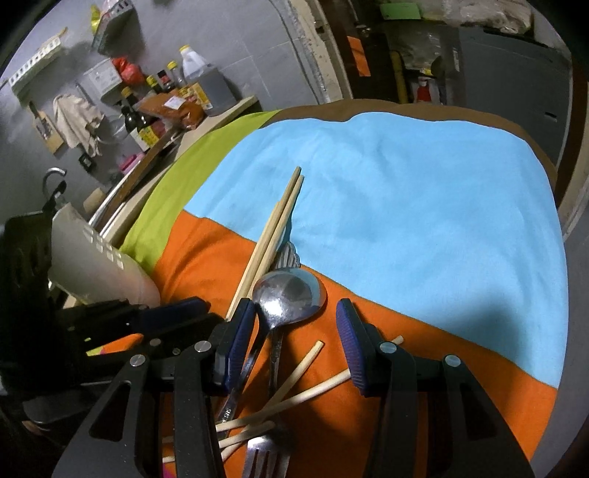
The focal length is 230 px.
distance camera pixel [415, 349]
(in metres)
Somewhere near 0.085 metres.
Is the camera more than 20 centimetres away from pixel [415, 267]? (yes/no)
No.
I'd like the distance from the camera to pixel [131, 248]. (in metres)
Maybe 0.265 metres.
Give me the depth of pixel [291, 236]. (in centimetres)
Roughly 16.1 centimetres from the viewpoint.
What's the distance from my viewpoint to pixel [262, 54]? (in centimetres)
Maybe 41.1 centimetres.
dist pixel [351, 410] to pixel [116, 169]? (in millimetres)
Roughly 1017 millimetres in a straight line.
